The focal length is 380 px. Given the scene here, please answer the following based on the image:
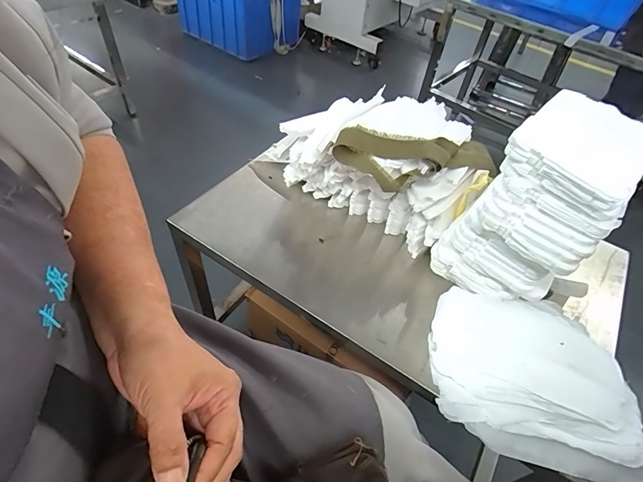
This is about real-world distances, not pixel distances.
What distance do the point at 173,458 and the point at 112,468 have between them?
0.051 m

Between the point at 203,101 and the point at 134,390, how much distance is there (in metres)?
1.887

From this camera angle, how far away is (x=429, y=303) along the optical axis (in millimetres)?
591

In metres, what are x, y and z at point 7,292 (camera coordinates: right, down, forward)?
(-0.146, 0.024, 0.178)

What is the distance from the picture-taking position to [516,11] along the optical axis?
48.68 inches

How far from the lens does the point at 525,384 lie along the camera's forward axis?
480 millimetres

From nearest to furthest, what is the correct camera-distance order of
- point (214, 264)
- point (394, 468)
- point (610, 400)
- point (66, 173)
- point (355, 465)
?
point (66, 173) → point (355, 465) → point (394, 468) → point (610, 400) → point (214, 264)

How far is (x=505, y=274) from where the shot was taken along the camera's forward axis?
521 mm

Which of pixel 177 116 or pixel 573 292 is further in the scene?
pixel 177 116

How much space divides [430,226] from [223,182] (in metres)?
0.398

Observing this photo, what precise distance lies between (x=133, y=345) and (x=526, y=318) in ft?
1.721

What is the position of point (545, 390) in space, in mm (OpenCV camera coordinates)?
(278, 186, 475)

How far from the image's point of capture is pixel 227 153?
1777 millimetres

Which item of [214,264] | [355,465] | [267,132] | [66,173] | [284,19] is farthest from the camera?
[284,19]

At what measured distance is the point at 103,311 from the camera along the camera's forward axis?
0.280 m

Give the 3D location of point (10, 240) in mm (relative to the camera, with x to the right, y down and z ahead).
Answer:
(-152, 0, 187)

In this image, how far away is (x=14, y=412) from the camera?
0.581 ft

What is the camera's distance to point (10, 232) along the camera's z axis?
0.188 m

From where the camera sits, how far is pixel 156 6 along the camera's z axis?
2.262 m

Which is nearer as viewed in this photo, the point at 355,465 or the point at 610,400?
the point at 355,465

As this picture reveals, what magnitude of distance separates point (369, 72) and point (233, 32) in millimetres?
773

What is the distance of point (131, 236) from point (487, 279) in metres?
0.460

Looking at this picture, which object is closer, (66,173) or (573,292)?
(66,173)
